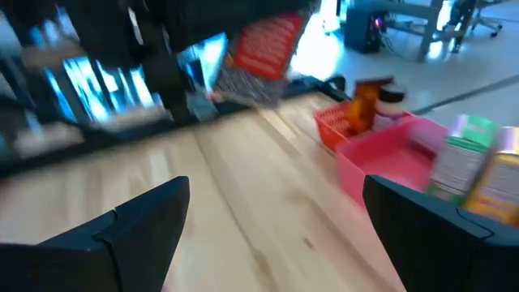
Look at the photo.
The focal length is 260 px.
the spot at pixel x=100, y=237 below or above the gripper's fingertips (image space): below
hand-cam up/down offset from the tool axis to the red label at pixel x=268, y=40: up 6 cm
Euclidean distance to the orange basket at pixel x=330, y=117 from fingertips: 44 cm
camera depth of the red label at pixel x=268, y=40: 14 cm
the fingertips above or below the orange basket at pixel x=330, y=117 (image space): below
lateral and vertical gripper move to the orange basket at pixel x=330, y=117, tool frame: right 13 cm / down 8 cm
